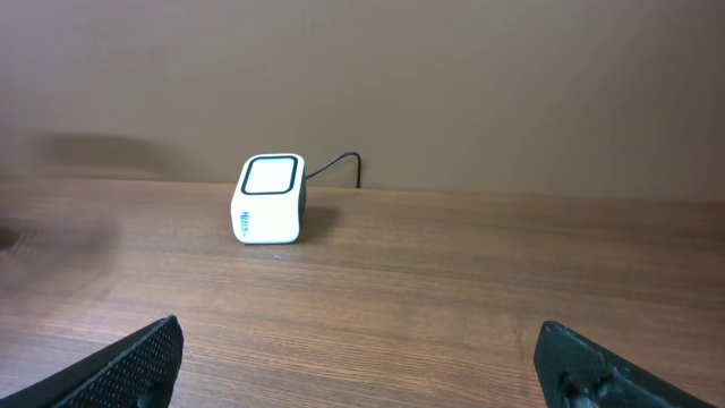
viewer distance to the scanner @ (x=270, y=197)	482 millimetres.
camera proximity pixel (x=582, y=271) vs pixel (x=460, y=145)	Pixel (x=582, y=271).
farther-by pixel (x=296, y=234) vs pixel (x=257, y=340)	148 millimetres.
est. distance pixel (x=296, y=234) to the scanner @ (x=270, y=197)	59 millimetres.
